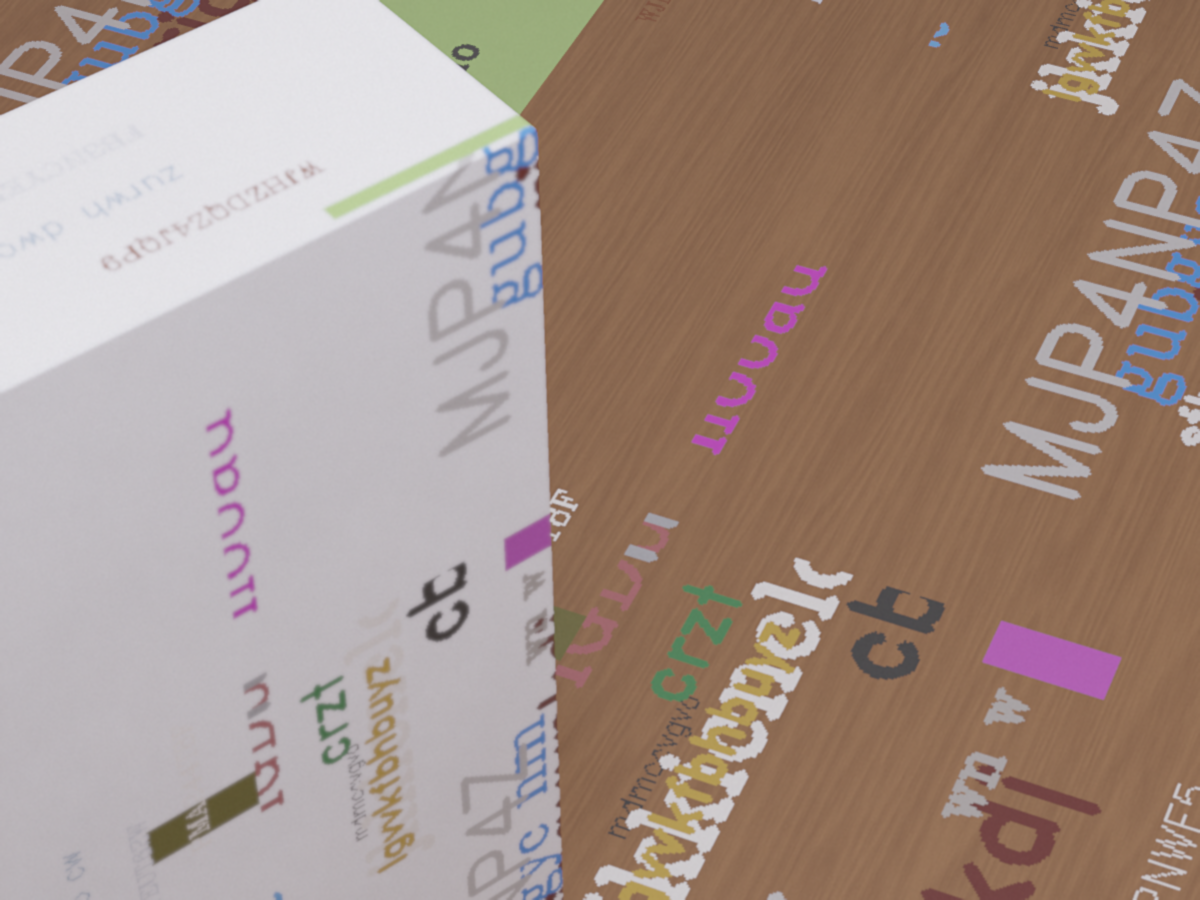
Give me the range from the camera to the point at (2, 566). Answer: 45.0 cm.
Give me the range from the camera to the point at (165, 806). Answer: 50.9 cm.
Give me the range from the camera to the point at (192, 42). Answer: 48.7 cm.
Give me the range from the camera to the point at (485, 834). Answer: 57.8 cm.
